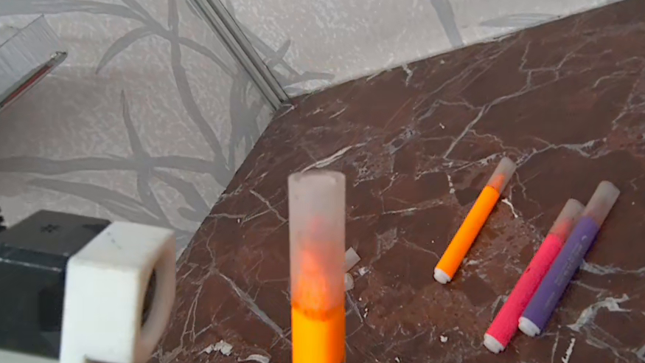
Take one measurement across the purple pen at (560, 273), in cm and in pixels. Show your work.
Physical size ≈ 13.5 cm
Edges: (526, 334), (612, 184)
Size in the image = √((612 − 526)² + (334 − 184)²) = 173 px
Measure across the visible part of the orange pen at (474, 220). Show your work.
Physical size ≈ 13.6 cm
Edges: (438, 281), (511, 160)
Size in the image = √((511 − 438)² + (281 − 160)²) = 141 px
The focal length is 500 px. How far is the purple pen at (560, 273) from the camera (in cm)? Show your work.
Distance from the camera = focal length × physical size / size in the image = 500 × 13.5 / 173 = 39.0 cm
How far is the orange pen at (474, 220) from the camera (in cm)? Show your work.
Distance from the camera = focal length × physical size / size in the image = 500 × 13.6 / 141 = 48.2 cm
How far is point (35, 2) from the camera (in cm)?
74.2
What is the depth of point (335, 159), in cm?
70.4
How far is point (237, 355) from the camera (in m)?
0.542
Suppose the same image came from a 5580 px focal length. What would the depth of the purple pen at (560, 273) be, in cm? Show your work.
Distance from the camera = focal length × physical size / size in the image = 5580 × 13.5 / 173 = 435.4 cm
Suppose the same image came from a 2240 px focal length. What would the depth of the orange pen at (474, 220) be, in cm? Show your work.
Distance from the camera = focal length × physical size / size in the image = 2240 × 13.6 / 141 = 216.1 cm
